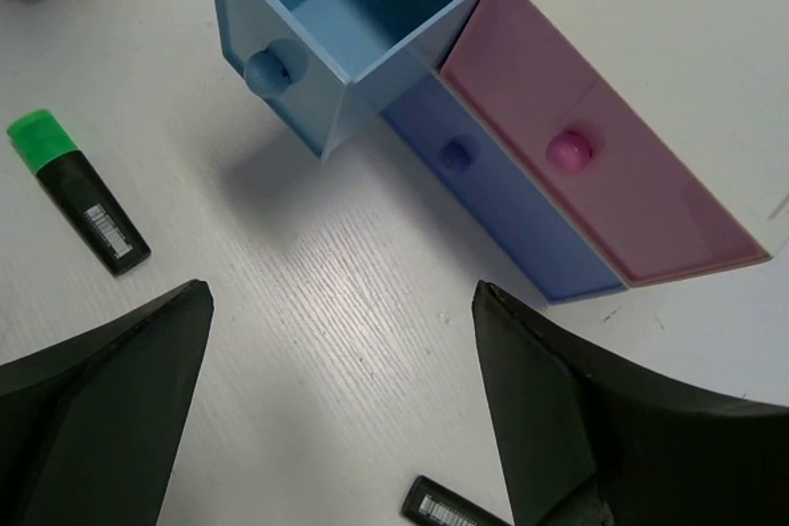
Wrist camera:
The distance separating the pink knob at x=568, y=152 from the fingertips is 13.3 centimetres.
The pink drawer at x=624, y=189 lies to the gripper's right.
The axial distance from the jaws to the blue drawer at x=566, y=269 is 9.5 centimetres.
